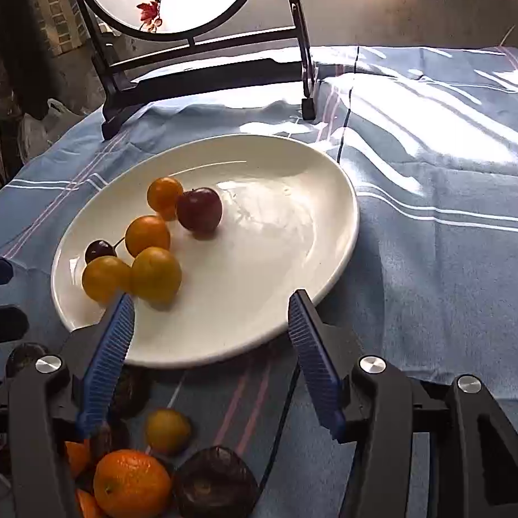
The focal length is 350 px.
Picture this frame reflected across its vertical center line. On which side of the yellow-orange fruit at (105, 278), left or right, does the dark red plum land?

left

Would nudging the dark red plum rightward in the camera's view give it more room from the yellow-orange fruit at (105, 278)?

yes

